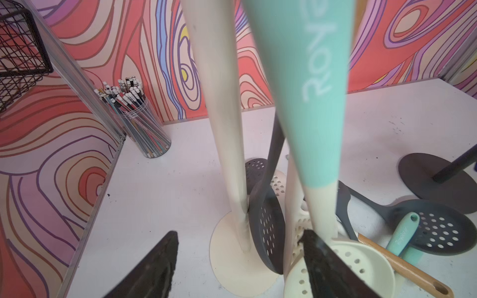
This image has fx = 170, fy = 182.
Input: How much further along its pointing direction must the tool tip go to reach the level of the teal handle at (405, 231), in mm?
Output: 129 millimetres.
Input: Which way, and how far, should the hand shift sideways to be centered on the teal handle at (405, 231), in mm?
Output: 282 millimetres to the right.
